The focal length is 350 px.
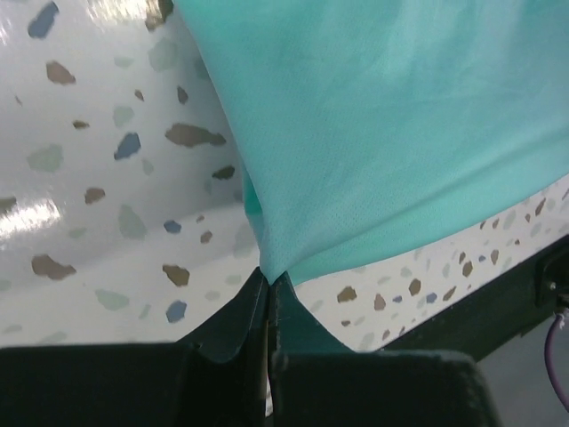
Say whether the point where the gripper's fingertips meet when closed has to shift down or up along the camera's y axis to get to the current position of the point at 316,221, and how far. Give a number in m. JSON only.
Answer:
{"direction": "up", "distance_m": 0.022}

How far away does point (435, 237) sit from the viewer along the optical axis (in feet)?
0.595

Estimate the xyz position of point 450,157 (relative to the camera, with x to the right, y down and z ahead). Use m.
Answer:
(0.084, -0.031, 0.181)

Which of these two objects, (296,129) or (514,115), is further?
(514,115)

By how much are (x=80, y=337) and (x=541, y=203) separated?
431 mm

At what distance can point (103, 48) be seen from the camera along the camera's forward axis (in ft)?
0.498

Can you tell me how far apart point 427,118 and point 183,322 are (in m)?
0.188

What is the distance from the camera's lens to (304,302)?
261 millimetres

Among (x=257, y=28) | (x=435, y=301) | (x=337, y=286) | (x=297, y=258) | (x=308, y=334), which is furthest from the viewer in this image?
(x=435, y=301)

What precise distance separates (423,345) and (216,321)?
0.325 m

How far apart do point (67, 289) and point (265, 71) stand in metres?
0.151

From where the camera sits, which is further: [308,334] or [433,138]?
[433,138]

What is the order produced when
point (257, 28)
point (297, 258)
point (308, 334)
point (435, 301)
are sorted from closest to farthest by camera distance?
1. point (308, 334)
2. point (297, 258)
3. point (257, 28)
4. point (435, 301)

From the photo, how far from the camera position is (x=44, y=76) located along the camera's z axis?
0.146 metres

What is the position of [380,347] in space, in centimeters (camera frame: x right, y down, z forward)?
(8.5, 12.3, 32.5)

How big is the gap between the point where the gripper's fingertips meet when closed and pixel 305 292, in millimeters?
115

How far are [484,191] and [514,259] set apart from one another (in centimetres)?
24.0

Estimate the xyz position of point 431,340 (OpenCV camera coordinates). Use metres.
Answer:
(0.146, 0.128, 0.355)

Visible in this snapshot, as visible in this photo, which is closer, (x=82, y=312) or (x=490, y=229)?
(x=82, y=312)

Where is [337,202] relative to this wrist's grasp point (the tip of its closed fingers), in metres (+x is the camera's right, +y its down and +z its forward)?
(0.028, -0.030, 0.001)

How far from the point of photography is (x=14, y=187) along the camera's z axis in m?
0.155

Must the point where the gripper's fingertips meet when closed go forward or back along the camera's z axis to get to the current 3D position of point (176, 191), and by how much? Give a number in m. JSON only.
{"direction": "forward", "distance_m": 0.040}

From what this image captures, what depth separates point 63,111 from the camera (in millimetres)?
153

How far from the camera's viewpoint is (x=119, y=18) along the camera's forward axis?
0.494 feet

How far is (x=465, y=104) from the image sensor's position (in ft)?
0.645

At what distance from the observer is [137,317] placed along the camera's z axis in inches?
8.03

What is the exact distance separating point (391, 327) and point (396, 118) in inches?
8.41
